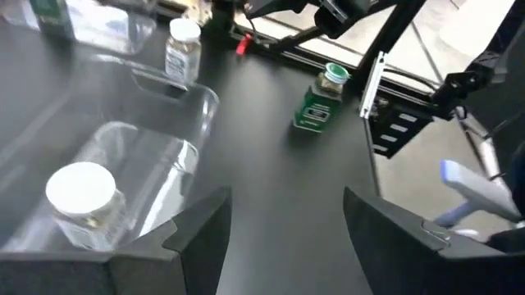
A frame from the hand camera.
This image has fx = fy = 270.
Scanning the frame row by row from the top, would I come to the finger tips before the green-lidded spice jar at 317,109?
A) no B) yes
A
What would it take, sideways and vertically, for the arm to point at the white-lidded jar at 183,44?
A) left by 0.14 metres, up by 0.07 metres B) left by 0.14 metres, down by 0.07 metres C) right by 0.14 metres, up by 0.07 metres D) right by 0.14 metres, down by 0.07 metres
A
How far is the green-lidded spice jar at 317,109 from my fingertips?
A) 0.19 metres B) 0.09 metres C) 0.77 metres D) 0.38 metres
D
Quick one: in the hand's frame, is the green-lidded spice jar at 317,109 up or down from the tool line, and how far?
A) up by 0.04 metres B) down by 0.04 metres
B
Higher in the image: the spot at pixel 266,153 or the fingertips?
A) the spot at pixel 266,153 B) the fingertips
A
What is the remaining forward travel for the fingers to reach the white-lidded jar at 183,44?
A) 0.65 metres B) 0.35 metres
B
